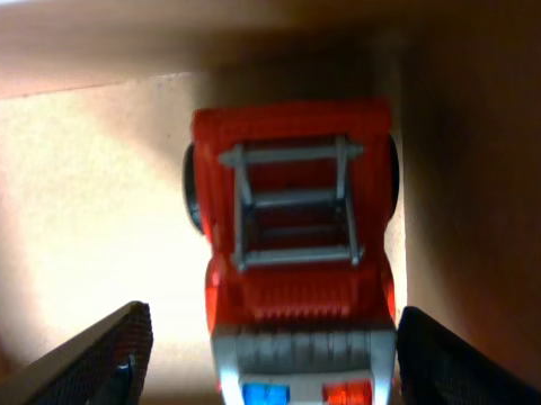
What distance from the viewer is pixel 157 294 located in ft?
0.50

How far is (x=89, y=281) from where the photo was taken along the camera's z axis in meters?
0.15

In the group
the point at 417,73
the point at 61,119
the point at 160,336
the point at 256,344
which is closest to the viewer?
the point at 256,344

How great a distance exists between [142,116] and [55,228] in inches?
2.37

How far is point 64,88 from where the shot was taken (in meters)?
0.13

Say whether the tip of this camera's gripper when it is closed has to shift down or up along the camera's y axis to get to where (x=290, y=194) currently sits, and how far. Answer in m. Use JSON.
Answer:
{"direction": "up", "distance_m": 0.036}

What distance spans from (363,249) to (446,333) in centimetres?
2.4

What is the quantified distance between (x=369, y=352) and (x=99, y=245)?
0.388 ft

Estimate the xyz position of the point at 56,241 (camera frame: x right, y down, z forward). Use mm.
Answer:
(-88, 16, 150)

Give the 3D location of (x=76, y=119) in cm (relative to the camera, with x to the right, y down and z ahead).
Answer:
(-7.3, -3.1, 13.7)

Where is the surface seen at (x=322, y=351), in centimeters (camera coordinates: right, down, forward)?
(1.1, 3.0, 7.4)

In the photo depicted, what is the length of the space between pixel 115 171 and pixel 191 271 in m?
0.05

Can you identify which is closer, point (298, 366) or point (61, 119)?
point (298, 366)

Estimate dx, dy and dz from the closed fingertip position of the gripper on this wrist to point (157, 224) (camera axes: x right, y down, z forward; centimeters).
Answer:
(-4.5, -2.6, 5.1)

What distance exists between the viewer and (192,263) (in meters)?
0.15

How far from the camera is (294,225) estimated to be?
0.08 m

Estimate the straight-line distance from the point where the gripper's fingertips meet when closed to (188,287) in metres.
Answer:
0.07

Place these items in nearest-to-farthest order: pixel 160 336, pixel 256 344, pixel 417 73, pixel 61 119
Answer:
pixel 256 344 → pixel 417 73 → pixel 61 119 → pixel 160 336

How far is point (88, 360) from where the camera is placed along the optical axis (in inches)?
2.58

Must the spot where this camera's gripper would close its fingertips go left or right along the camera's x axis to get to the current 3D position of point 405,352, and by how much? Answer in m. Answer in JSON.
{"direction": "right", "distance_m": 0.033}

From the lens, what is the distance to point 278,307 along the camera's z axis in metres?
0.08

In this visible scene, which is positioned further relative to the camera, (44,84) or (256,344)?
(44,84)

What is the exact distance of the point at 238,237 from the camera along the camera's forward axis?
0.08 m

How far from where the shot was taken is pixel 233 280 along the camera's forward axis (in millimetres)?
79

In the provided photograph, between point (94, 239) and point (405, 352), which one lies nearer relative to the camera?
point (405, 352)

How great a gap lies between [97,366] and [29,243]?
106 millimetres

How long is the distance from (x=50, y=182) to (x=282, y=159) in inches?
4.41
